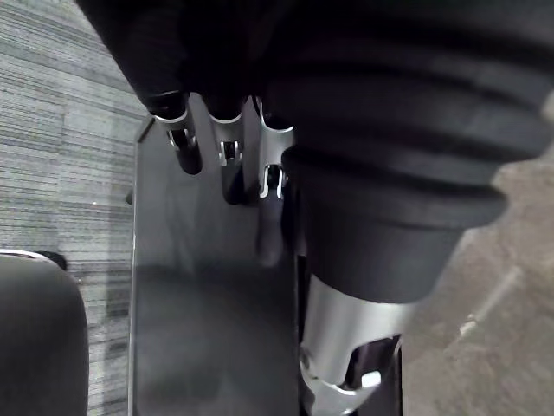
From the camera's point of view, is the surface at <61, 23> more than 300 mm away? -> Yes.
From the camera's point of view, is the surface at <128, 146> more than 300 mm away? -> Yes.
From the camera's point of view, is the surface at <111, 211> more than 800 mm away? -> No.
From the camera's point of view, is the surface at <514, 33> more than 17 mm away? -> Yes.
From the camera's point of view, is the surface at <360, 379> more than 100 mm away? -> No.
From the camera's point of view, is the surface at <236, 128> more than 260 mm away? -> No.
